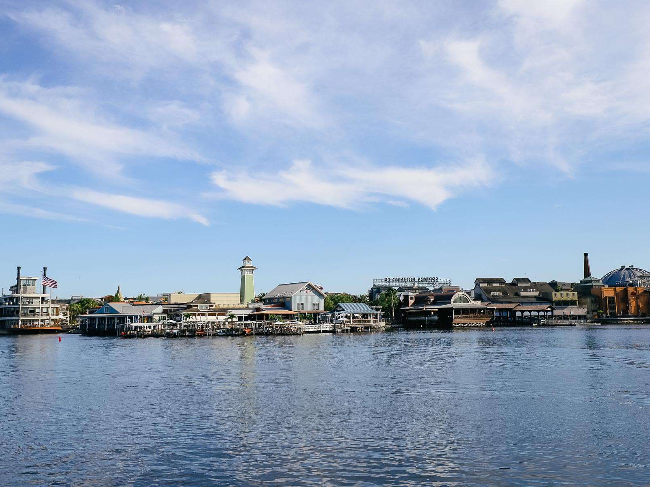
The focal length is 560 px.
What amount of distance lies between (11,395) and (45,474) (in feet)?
64.3

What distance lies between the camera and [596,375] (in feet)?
141

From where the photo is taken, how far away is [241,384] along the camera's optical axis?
39.3 m

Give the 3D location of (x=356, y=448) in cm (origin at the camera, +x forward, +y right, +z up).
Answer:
(2276, 129, -833)

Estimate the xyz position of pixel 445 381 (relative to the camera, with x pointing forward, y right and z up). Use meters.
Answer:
(40.58, 8.70, -10.00)

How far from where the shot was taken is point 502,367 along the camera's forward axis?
162ft

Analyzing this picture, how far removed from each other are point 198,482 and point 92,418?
41.0 feet

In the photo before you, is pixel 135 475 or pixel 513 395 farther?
pixel 513 395

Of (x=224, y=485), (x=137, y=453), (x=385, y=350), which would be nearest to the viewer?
(x=224, y=485)

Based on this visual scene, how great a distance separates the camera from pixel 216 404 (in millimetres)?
32012

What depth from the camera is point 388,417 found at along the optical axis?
93.0 feet

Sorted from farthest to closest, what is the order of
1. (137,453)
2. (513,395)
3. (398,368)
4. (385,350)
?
(385,350), (398,368), (513,395), (137,453)

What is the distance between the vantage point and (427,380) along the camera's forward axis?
41366mm

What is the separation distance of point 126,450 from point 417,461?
11.7 metres

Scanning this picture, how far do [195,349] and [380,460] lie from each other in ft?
183

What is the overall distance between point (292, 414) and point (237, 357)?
32.5m

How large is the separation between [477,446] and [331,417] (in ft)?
26.2

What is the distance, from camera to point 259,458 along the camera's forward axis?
21.6m

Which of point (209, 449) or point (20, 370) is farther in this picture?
point (20, 370)

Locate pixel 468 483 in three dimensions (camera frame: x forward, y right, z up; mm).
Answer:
(18561, 4711, -7915)

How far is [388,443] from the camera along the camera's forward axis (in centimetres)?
2340

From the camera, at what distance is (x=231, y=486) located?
60.6 feet

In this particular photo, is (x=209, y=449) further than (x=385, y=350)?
No
